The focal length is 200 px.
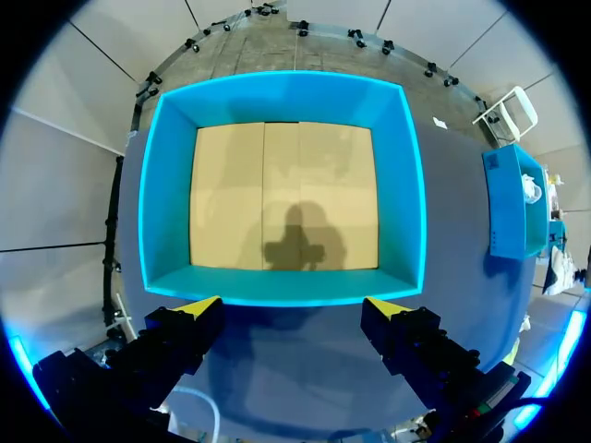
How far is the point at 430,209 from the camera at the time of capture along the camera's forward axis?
0.346m

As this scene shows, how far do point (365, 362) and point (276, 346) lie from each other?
8.22 inches

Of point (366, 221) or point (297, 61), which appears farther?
point (297, 61)

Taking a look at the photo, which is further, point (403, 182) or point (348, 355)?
point (348, 355)

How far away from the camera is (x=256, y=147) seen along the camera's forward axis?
338 millimetres

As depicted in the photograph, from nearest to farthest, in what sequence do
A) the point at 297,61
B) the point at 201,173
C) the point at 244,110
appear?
the point at 244,110
the point at 201,173
the point at 297,61

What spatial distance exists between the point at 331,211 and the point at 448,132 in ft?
1.325

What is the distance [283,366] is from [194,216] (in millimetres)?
364

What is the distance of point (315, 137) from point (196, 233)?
288 millimetres

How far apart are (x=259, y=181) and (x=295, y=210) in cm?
8.2

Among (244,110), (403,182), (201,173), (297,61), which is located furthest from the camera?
(297,61)

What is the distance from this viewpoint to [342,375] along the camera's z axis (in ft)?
1.131

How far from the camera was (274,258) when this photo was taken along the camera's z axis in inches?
13.37

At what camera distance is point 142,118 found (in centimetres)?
112.7

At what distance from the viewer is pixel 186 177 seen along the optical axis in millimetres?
320

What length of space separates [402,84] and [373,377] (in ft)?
5.882

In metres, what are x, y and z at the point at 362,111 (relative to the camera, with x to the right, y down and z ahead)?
(0.119, -0.200, 0.282)

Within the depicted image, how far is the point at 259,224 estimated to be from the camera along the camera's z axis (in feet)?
1.113

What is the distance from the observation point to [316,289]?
0.787 ft

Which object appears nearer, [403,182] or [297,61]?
[403,182]

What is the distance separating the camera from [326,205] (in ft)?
1.116

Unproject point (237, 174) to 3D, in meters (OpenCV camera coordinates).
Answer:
(-0.102, -0.094, 0.338)

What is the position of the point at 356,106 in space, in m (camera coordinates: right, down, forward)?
(0.106, -0.201, 0.272)
